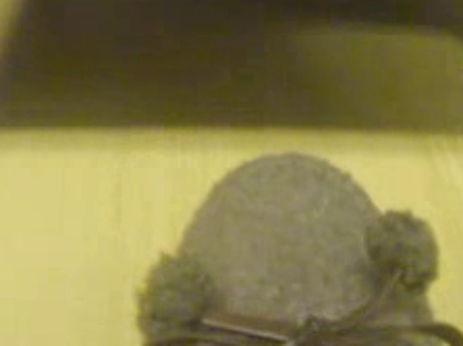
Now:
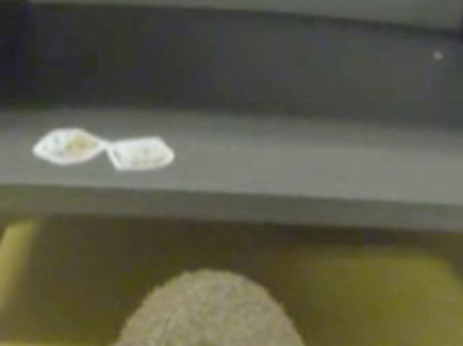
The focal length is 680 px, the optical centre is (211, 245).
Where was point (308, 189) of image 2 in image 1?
out of view
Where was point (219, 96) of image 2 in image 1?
out of view
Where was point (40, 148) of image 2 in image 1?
out of view
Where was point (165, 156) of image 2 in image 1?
out of view
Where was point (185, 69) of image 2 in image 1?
out of view
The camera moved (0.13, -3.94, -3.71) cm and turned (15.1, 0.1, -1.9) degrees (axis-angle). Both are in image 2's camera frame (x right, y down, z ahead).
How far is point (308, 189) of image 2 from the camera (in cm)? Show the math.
Same point in image 1: out of view, so can't triangulate
Estimated depth ≈ 25.0 cm
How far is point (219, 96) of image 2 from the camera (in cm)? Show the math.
Same point in image 1: out of view, so can't triangulate
Estimated depth ≈ 32.7 cm
